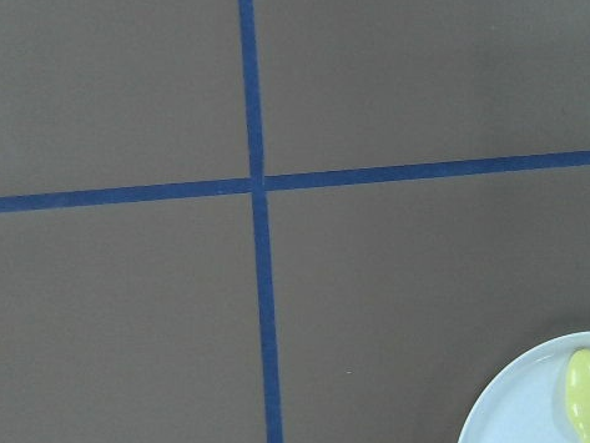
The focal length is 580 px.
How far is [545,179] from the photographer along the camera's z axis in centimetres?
36.9

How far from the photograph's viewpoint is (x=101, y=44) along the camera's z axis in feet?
1.261

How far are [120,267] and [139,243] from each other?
18 millimetres

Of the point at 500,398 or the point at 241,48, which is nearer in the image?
the point at 500,398

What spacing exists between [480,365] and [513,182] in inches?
4.68

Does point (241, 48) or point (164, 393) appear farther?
point (241, 48)

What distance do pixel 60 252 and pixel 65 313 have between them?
0.038 m

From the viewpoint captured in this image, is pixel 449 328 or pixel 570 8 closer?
pixel 449 328

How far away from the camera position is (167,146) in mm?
375

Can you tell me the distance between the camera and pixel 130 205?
14.59 inches

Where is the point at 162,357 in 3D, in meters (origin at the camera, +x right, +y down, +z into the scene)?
(-0.081, 0.083, 0.358)

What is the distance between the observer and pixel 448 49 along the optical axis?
0.381m

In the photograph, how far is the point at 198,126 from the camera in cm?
37.7

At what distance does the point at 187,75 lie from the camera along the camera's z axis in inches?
15.00

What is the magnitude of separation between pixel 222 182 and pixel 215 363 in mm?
113

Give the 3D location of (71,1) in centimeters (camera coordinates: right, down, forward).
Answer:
(-14.2, -14.0, 38.9)

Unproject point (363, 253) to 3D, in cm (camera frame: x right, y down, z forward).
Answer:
(4.3, 2.1, 36.5)

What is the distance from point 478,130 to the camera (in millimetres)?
374

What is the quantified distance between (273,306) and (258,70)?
5.97 inches

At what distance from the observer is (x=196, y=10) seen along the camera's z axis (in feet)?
1.269

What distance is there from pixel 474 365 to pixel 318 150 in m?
0.168
